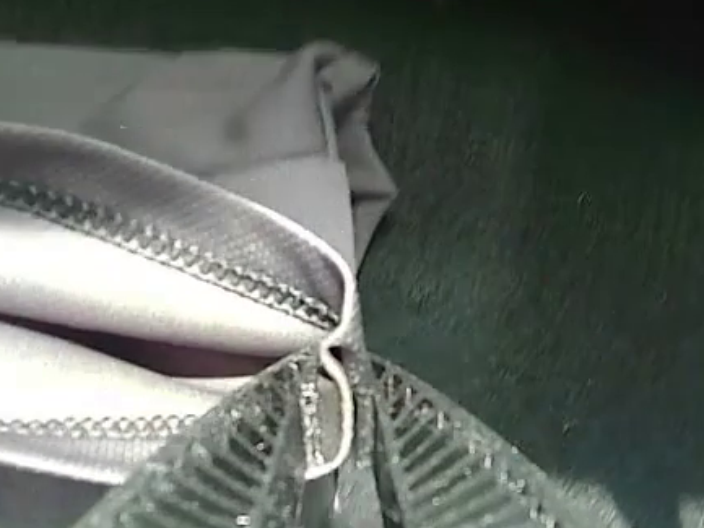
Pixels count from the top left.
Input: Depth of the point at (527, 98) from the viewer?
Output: 23.9 cm.
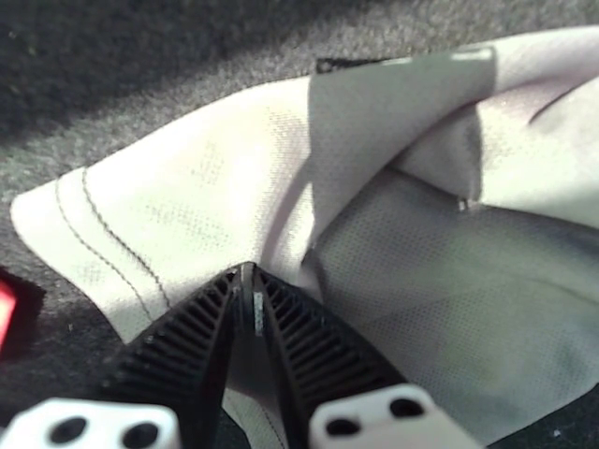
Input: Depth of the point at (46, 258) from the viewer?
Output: 12.1 cm.
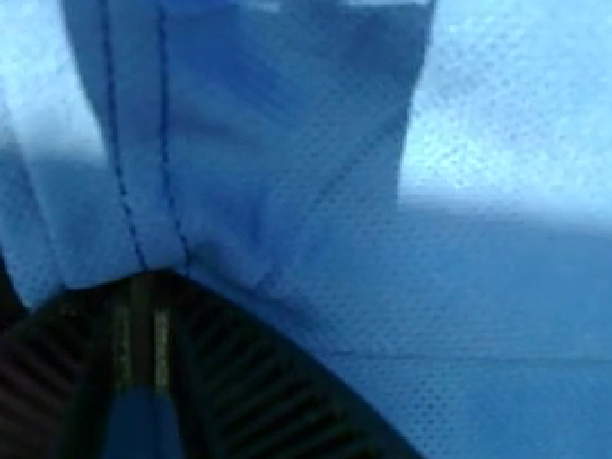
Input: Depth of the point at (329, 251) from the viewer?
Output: 13.0 cm.
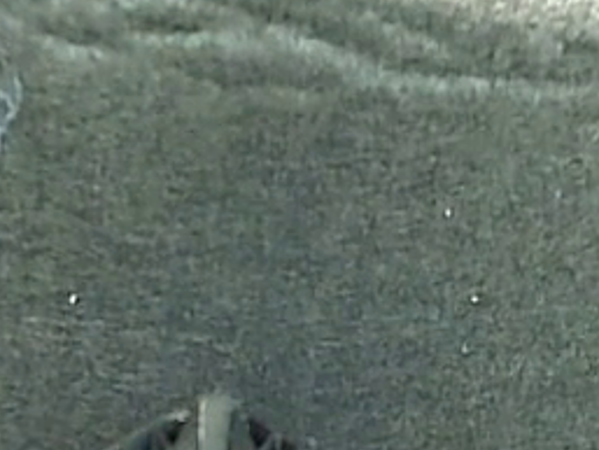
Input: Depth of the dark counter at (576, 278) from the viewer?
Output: 15.9 cm.
